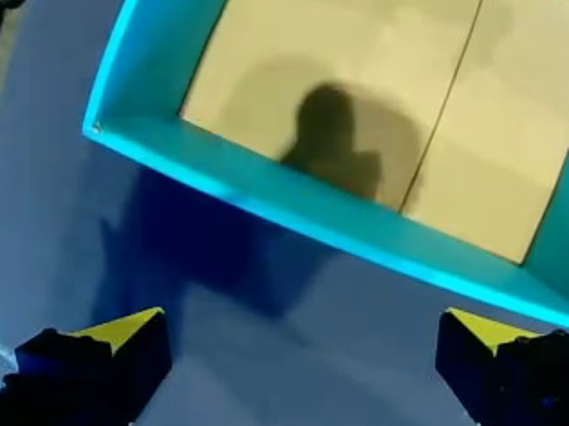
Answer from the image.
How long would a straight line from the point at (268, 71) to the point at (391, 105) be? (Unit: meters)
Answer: 0.109
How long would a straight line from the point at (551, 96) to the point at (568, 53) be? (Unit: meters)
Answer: 0.052
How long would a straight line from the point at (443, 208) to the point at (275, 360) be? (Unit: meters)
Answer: 0.224
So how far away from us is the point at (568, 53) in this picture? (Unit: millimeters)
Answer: 276
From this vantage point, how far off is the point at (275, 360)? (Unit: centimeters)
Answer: 37.6
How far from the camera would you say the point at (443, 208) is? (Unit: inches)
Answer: 12.7
